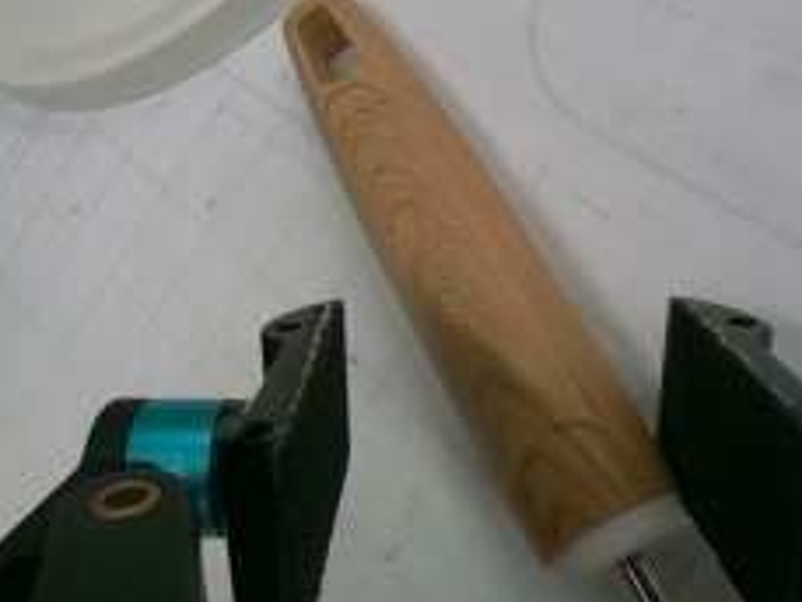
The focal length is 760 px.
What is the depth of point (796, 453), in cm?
6.9
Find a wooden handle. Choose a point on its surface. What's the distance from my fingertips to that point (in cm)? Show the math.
Where the fingertips would meet: pixel (487, 376), depth ≈ 11.2 cm
Wooden handle: pixel (537, 393), depth ≈ 10.9 cm
Forward = object depth - fingertip depth = 10.9 - 11.2 = -0.3 cm
Right of the fingertips ≈ 0.7 cm
Down from the fingertips ≈ 0.2 cm
Distance = √(forward² + right² + down²) = √((-0.3)² + 0.7² + 0.2²) = 0.8 cm
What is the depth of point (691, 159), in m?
0.119
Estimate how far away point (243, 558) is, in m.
0.071
